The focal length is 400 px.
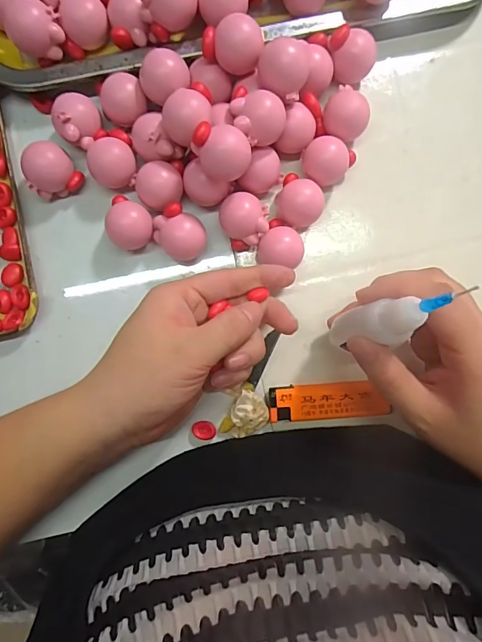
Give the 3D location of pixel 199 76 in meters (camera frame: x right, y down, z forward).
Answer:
(-0.025, -0.150, 0.246)

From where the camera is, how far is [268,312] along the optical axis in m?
0.24

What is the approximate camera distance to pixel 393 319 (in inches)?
7.75

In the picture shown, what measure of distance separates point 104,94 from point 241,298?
15.0 cm

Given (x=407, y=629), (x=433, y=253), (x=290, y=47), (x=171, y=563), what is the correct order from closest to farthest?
(x=407, y=629) → (x=171, y=563) → (x=290, y=47) → (x=433, y=253)

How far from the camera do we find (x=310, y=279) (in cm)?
27.6

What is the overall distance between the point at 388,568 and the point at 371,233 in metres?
0.20

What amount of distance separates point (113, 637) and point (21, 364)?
0.552ft

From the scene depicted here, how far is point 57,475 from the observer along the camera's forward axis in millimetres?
204

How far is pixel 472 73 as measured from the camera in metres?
0.28

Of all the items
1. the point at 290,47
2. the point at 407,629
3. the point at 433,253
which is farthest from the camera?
the point at 433,253

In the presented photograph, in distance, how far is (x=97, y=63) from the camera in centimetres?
24.5

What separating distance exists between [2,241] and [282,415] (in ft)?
0.70

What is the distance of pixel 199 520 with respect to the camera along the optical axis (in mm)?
220

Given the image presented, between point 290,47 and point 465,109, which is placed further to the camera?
point 465,109

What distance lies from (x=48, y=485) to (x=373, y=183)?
0.27m

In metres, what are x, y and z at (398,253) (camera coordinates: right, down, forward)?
(0.108, -0.047, 0.276)

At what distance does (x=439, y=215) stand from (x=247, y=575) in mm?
251

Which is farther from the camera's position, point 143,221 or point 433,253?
point 433,253

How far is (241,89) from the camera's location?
234 mm

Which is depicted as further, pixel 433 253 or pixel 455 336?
pixel 433 253

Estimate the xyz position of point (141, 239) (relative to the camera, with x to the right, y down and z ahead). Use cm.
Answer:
(-6.3, -5.2, 25.3)

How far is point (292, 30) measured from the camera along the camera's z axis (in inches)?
9.93
